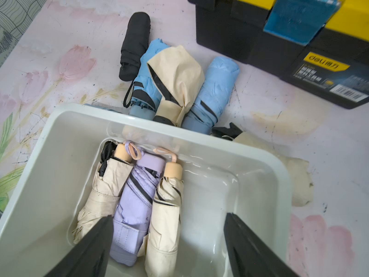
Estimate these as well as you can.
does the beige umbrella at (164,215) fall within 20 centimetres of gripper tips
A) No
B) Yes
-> B
